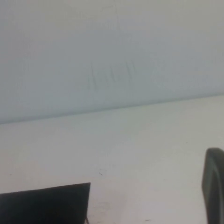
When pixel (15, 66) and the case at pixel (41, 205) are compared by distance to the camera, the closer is the case at pixel (41, 205).
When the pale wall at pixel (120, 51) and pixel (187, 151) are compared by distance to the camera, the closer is pixel (187, 151).
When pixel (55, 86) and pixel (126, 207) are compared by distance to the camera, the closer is pixel (126, 207).
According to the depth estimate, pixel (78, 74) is 30.7 inches from the camera.
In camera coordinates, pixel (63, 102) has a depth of 32.8 inches.
